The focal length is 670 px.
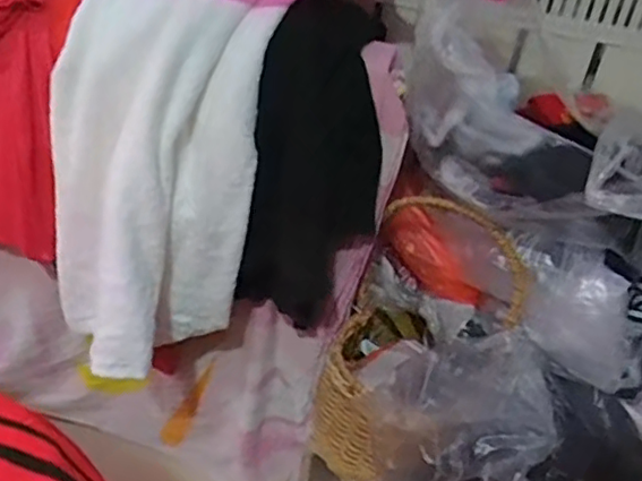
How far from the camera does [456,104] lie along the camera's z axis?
1.975 ft

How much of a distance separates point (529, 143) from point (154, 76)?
34.6cm

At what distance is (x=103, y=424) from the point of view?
3.394 feet

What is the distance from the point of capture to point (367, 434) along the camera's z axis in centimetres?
71.7

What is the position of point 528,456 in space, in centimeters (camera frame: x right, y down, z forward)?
(20.0, 20.9, 66.2)

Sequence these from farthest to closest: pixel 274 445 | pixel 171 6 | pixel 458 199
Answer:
pixel 274 445 → pixel 458 199 → pixel 171 6

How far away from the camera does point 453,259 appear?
0.756 meters

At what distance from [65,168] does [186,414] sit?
17.34 inches

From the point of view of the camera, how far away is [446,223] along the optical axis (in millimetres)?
724

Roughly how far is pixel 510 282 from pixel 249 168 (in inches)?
11.43

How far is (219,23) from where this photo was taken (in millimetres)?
600

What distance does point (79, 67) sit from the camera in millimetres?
635

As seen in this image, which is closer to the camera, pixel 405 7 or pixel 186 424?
pixel 405 7

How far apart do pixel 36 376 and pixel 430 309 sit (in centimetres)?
61.0

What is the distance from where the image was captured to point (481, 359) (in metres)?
0.693

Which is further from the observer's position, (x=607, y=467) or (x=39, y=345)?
(x=39, y=345)

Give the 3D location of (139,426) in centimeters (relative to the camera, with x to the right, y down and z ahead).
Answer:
(-27.3, 28.0, 100.9)

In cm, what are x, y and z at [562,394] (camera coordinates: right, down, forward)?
(24.3, 15.5, 69.0)

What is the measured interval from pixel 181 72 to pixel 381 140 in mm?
206

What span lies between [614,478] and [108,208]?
56.5 cm

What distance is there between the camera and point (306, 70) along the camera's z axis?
2.200 ft

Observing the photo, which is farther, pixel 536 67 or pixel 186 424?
pixel 186 424

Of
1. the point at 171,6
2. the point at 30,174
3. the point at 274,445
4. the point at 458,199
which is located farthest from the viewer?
the point at 274,445
